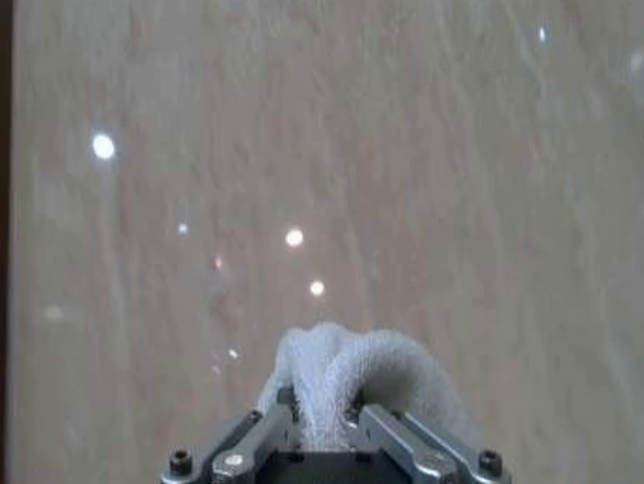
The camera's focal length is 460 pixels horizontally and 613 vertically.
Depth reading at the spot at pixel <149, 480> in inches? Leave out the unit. 10.9
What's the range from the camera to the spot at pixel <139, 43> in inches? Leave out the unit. 14.3
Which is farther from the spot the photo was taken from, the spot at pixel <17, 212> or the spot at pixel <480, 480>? spot at pixel <17, 212>
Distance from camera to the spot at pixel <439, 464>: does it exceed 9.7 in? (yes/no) No
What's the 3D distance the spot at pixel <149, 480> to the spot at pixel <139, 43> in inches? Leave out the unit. 9.8
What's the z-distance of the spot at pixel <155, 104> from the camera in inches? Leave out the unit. 13.6
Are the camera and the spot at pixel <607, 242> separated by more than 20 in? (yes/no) No
